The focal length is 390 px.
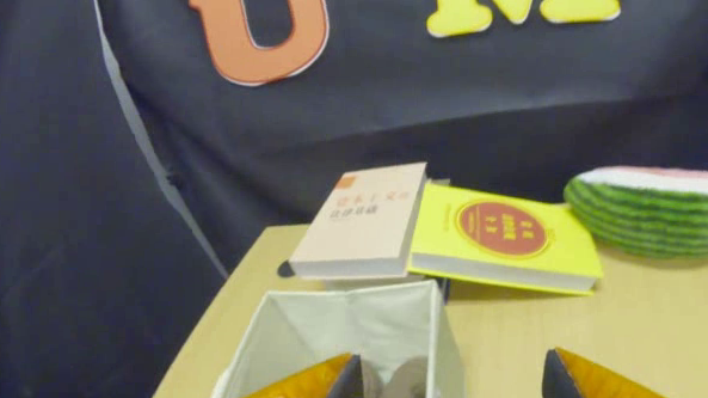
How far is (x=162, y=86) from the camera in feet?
2.943

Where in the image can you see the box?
(382, 393)

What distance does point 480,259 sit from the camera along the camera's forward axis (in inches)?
18.24

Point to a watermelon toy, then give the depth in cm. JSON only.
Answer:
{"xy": [657, 209], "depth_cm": 40.5}

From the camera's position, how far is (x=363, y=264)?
1.666ft

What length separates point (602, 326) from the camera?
0.399 meters

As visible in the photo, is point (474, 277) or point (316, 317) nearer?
point (316, 317)

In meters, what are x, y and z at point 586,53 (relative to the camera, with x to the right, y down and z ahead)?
(0.413, -0.325, 0.591)

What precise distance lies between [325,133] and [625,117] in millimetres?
621

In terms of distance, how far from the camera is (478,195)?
611 millimetres

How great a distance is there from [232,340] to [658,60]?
0.969 metres

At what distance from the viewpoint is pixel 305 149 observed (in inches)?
33.99

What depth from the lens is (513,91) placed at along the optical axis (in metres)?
0.672

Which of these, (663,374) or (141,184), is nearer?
(663,374)

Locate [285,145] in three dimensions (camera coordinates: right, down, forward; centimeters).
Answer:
(-15.7, -13.7, 87.2)

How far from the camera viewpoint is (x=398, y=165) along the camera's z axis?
814 mm

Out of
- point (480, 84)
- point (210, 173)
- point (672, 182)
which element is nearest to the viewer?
point (672, 182)

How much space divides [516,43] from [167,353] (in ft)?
3.812

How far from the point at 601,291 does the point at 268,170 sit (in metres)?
0.752
